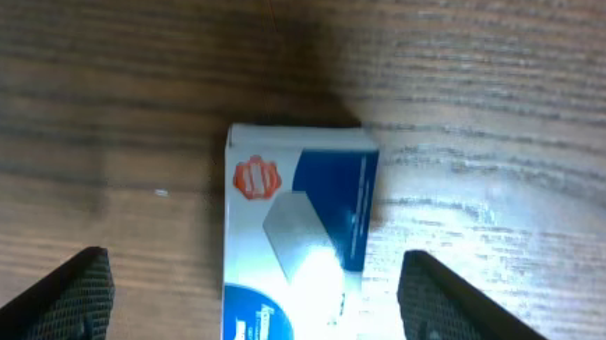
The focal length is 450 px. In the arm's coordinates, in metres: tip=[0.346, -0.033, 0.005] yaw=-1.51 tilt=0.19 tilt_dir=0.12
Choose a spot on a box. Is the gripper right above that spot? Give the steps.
Box: pixel (299, 176)
Spot straight below the gripper: (256, 269)
Offset right in the picture ≈ 0.008 m
Offset up in the picture ≈ 0.022 m
Picture right, in the arm's axes = (cos(yaw), sin(yaw)) = (cos(-1.51), sin(-1.51)) = (0.061, -0.998)
Picture up, in the arm's axes = (-sin(yaw), cos(yaw)) = (0.998, 0.061)
Move = offset right * picture right + offset up * picture up = 0.008 * (0.061, -0.998) + 0.022 * (0.998, 0.061) = (0.022, -0.007) m
New position = tip + move = (0.346, -0.033) + (0.022, -0.007) = (0.368, -0.040) m
Distance to move = sqrt(0.022^2 + (-0.007)^2) = 0.023 m
Lined up (within 0.02 m)? 0.023 >= 0.02, so no
